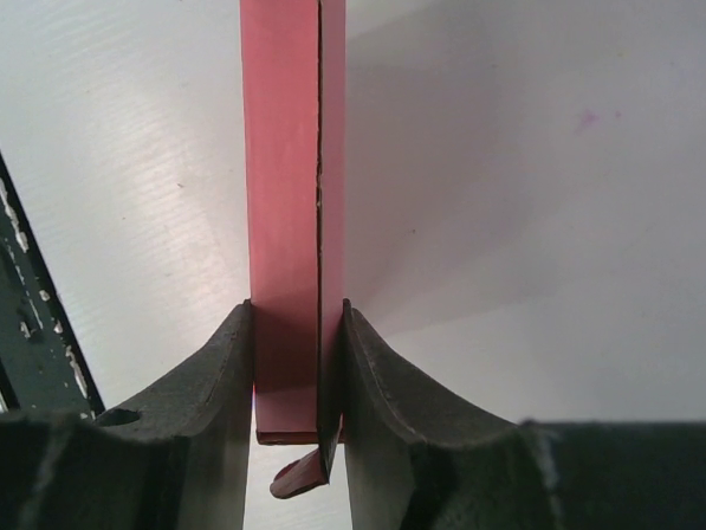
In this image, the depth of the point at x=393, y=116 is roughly 22.5 centimetres.
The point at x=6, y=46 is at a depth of 23.3 centimetres.
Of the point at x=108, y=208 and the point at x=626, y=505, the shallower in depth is the point at x=626, y=505.
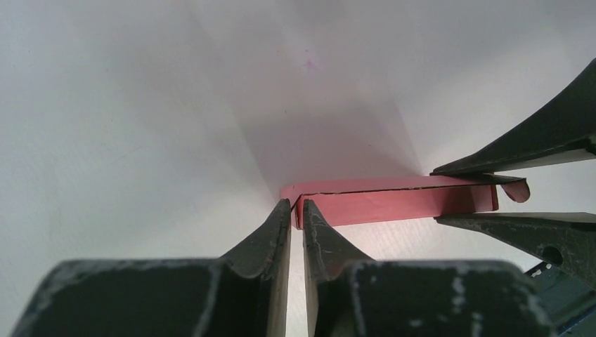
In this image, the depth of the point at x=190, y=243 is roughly 23.6 centimetres.
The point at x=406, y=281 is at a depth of 3.2 centimetres.
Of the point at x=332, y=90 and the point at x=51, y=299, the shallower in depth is the point at x=51, y=299.
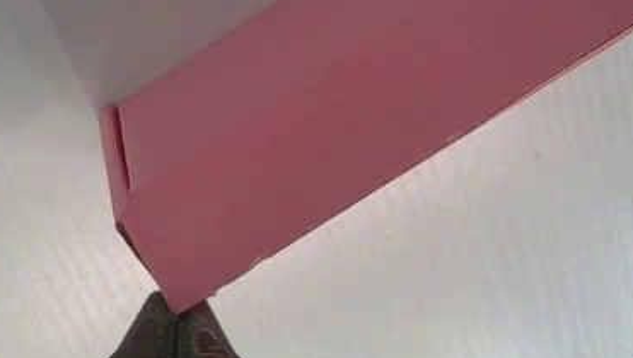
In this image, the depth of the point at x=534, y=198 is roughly 25.6 centimetres.
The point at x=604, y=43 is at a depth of 13.3 centimetres.
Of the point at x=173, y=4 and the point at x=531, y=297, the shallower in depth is the point at x=173, y=4.
